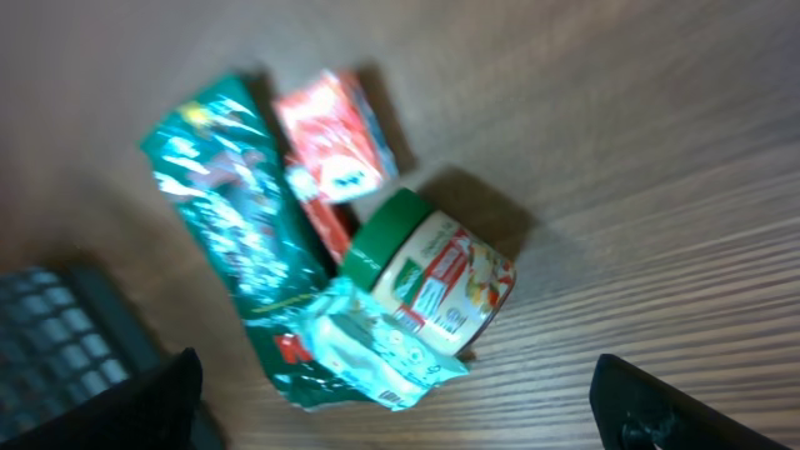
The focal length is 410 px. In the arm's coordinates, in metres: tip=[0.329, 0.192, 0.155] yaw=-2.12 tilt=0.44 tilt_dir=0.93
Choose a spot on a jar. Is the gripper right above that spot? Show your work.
Jar: pixel (438, 276)
Going straight down, the gripper lands at: (521, 185)
Gap right in the picture: about -0.028 m
Gap up in the picture: about -0.037 m
Picture right, in the arm's axes = (cos(yaw), sin(yaw)) = (cos(-2.12), sin(-2.12)) = (-0.522, -0.853)
Picture up, in the arm's axes = (-sin(yaw), cos(yaw)) = (0.853, -0.522)
Move = gap right * picture right + gap up * picture up = -0.028 * (-0.522, -0.853) + (-0.037) * (0.853, -0.522) = (-0.017, 0.043) m
Target = tip + move = (0.329, 0.192) + (-0.017, 0.043) = (0.312, 0.235) m
Length of the move = sqrt((-0.017)^2 + 0.043^2) = 0.046 m
Lined up (within 0.02 m)? 0.046 >= 0.02, so no
